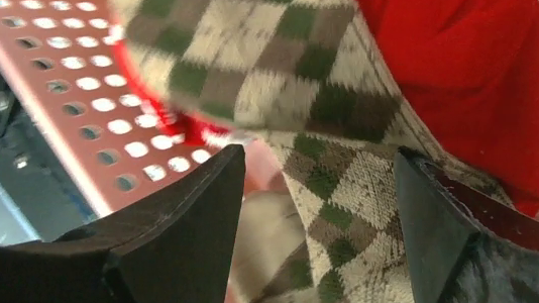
### to bring the basket at pixel column 40, row 58 to the brown-beige argyle sock at pixel column 273, row 47, closer to camera or farther from camera?
closer

### Keeping the basket at pixel column 40, row 58 fixed, does the gripper need to slide rightward to come in line with it? Answer yes or no.
No.

### Against the brown-beige argyle sock at pixel column 273, row 47, is the basket at pixel column 40, row 58 positioned right or left in this shot?
left

